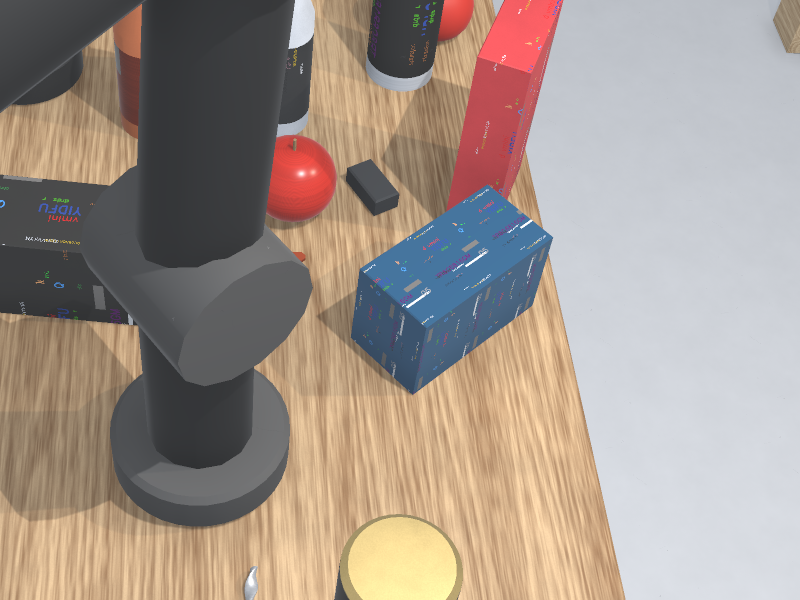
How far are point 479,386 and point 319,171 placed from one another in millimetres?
198

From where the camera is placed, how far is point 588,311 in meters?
2.146

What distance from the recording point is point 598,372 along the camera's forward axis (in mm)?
2069

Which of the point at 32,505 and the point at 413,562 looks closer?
the point at 413,562

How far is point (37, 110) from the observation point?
102.2cm

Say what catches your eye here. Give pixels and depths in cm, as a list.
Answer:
- block (372,187): 98.5 cm

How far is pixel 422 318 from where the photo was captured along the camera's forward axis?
83.2cm

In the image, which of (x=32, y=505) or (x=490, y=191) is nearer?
(x=32, y=505)

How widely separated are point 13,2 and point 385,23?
59.9 cm

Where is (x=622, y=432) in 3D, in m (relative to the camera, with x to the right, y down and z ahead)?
(0.350, 0.208, 2.001)

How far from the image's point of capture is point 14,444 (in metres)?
0.832

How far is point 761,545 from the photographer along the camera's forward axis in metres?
1.902

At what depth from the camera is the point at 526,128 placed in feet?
3.167

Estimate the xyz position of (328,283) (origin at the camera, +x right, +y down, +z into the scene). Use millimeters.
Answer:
(-53, -12, 944)

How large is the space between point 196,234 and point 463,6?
21.01 inches

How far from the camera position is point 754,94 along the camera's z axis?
253.8 centimetres

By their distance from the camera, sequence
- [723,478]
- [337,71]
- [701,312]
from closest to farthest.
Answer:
[337,71] < [723,478] < [701,312]

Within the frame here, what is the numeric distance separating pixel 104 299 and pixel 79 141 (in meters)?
0.185
